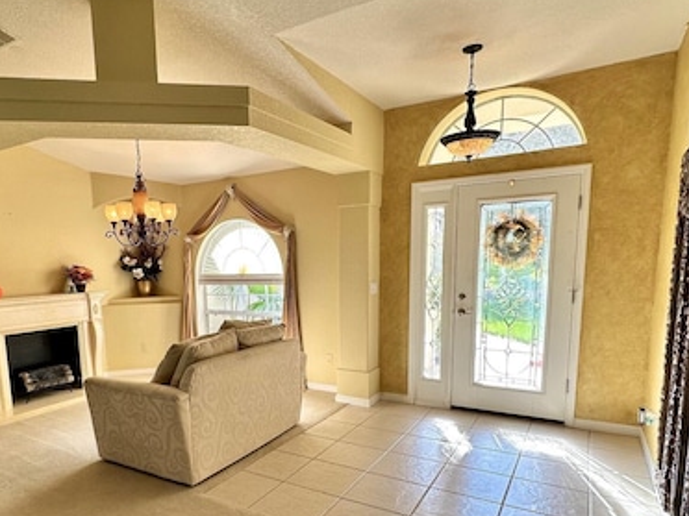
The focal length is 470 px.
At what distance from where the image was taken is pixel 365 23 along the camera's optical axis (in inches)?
130

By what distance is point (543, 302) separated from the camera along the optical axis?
435 centimetres

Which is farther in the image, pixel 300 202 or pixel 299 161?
pixel 300 202

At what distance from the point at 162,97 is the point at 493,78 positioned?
106 inches

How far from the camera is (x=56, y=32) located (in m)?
3.38

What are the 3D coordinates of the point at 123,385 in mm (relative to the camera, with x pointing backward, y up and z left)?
(-2873, -864, 1499)

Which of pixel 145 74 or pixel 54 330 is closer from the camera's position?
pixel 145 74

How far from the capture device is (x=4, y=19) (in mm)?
3197

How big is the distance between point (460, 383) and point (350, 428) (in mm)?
1211

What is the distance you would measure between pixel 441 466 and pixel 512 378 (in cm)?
147

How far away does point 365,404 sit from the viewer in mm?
4663

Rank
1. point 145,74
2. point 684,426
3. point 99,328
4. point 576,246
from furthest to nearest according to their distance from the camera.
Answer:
1. point 99,328
2. point 576,246
3. point 145,74
4. point 684,426

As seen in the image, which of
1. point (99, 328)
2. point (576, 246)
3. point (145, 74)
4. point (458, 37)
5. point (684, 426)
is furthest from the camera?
point (99, 328)

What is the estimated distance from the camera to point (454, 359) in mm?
4625

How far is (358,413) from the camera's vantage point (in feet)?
14.6

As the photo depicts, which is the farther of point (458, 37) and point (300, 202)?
point (300, 202)

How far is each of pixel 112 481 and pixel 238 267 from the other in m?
3.59

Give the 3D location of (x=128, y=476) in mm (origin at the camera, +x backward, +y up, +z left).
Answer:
(-2866, -1518, 1498)

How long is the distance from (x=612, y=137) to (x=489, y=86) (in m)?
1.01

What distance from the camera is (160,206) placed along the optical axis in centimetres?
427

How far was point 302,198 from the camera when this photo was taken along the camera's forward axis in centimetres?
554

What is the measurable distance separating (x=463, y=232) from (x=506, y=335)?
101 cm

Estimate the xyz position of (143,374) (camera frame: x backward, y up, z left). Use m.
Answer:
(-5.80, -1.58, 2.72)
